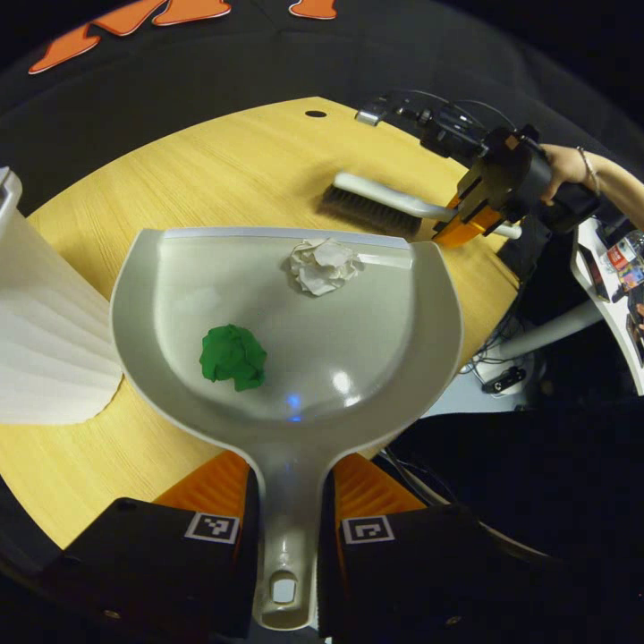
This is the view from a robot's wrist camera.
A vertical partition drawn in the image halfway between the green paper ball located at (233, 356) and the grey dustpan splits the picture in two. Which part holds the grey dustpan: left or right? Right
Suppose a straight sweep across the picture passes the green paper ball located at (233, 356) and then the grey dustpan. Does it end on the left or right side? Right
